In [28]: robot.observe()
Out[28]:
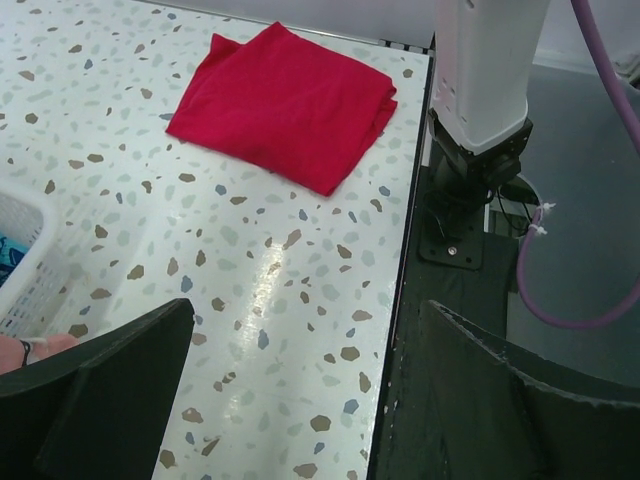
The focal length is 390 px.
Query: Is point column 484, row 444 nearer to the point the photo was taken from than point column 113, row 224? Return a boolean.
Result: True
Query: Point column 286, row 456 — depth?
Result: Around 35 cm.
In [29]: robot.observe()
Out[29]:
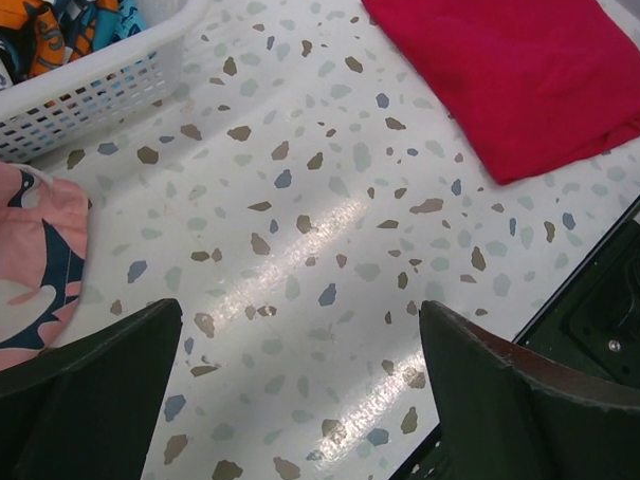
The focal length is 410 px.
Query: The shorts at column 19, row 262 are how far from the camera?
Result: Around 27 cm.
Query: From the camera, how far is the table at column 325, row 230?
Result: Around 33 cm.
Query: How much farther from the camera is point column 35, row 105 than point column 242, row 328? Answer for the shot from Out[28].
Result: Around 11 cm.
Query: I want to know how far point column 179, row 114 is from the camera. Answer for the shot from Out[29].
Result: Around 35 cm.
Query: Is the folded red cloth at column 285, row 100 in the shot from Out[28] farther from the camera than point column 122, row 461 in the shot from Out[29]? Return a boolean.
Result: True
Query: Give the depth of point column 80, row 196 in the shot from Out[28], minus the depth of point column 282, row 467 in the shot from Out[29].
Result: 17 cm.
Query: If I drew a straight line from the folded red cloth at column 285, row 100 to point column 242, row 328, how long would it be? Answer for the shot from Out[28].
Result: Around 29 cm.
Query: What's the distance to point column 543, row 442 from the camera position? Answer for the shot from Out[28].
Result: Around 7 cm.
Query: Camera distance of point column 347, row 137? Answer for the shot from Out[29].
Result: Around 36 cm.
